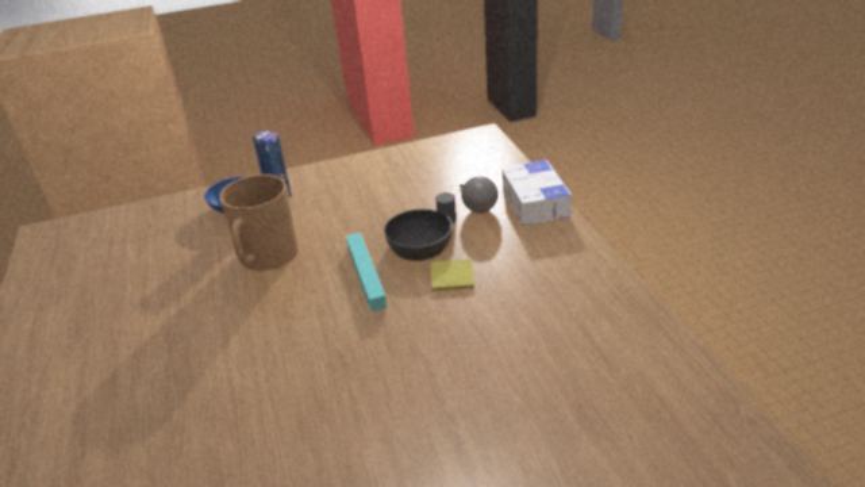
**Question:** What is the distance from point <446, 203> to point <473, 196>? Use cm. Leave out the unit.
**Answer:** 4.1

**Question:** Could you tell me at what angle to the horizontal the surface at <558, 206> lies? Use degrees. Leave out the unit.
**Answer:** 90

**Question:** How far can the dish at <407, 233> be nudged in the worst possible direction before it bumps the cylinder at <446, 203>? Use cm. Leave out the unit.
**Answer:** 0.8

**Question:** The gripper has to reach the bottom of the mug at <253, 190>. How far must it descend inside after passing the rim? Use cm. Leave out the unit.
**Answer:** 10.2

